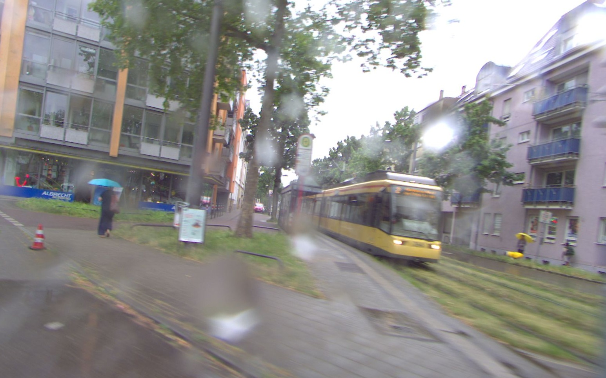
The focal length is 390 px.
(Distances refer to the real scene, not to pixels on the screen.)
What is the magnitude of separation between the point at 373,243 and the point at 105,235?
915 centimetres

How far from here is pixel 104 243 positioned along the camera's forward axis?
1011 centimetres

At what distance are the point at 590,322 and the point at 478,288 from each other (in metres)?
2.64

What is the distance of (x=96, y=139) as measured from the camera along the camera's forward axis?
21169 millimetres

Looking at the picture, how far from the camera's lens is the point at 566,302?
10.5 m

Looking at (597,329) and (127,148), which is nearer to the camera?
(597,329)

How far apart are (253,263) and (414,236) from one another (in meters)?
7.04

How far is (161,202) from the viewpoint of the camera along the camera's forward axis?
28.6 m

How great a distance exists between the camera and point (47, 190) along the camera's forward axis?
24.6 meters

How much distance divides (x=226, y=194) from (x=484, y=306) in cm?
3721

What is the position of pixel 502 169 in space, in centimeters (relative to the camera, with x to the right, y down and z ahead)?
(1301, -123, 2642)

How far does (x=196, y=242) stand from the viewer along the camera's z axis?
10.1 meters

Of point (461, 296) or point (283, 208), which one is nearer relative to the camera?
point (461, 296)

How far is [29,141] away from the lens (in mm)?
19595

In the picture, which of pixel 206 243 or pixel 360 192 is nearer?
pixel 206 243

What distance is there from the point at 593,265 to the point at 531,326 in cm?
1787

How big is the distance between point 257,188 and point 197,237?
3.59 meters

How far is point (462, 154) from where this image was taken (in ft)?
95.3

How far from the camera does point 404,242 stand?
13.5m

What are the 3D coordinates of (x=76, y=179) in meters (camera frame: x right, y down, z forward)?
(-13.06, -0.54, 21.55)

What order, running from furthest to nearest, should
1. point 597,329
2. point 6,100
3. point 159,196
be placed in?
point 159,196
point 6,100
point 597,329

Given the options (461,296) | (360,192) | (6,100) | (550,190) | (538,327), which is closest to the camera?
(538,327)

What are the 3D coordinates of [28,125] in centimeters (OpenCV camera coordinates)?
(-1441, -324, 1953)
